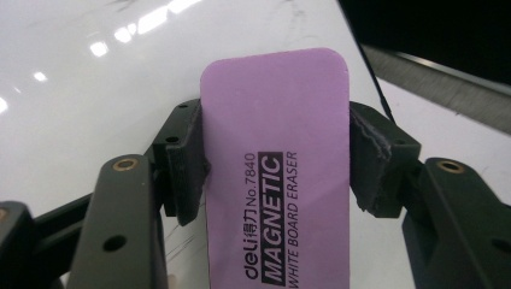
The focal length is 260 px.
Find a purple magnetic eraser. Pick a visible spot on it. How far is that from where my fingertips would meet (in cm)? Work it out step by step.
Where the fingertips would meet: pixel (267, 133), depth ~ 10.8 cm
Purple magnetic eraser: pixel (275, 95), depth ~ 8.9 cm
Forward = object depth - fingertip depth = 8.9 - 10.8 = -1.9 cm
Right of the fingertips ~ 0.2 cm
Down from the fingertips ~ -1.2 cm
Straight-line distance = sqrt(forward**2 + right**2 + down**2) = sqrt((-1.9)**2 + 0.2**2 + (-1.2)**2) = 2.3 cm
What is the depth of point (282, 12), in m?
0.142
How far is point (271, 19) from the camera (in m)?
0.141
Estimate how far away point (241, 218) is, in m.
0.101
